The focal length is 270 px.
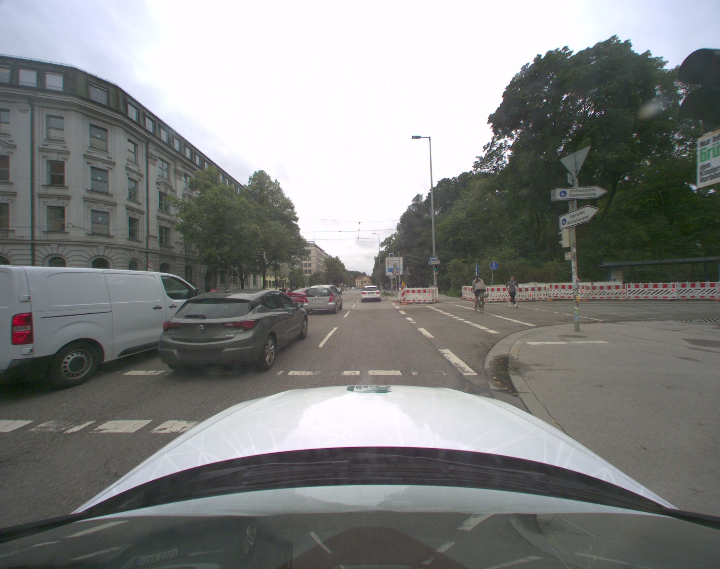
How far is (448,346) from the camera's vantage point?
21.3ft

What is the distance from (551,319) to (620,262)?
1707 centimetres

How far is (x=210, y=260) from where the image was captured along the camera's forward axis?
34.3 metres

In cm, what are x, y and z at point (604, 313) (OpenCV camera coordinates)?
(1090, 136, 1226)

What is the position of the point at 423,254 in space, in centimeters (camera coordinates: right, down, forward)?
(904, -426, 4142)

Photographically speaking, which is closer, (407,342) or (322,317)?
(407,342)

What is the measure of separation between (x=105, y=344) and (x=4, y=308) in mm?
1416

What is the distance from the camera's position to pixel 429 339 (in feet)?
24.2

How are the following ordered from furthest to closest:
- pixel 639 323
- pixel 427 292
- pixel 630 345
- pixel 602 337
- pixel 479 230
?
1. pixel 479 230
2. pixel 427 292
3. pixel 639 323
4. pixel 602 337
5. pixel 630 345

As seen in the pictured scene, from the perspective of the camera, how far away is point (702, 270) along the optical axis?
21898mm

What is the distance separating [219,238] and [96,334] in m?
26.0

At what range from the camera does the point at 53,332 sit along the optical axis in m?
3.86

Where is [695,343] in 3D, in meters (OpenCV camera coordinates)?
(7.50, 1.35, 6.10)

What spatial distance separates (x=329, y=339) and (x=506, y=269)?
2269 centimetres

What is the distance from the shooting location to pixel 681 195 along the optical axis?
99.9 ft

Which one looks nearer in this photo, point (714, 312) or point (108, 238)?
point (714, 312)

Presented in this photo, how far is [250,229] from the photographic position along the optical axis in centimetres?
2732

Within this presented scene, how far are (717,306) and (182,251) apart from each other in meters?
47.6

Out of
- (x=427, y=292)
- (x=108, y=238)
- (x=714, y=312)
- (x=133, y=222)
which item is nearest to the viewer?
(x=714, y=312)

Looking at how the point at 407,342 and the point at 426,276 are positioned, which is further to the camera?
the point at 426,276

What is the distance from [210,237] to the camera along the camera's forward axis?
1099 inches

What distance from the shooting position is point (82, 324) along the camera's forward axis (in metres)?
4.23

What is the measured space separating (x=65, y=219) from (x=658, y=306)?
49499mm
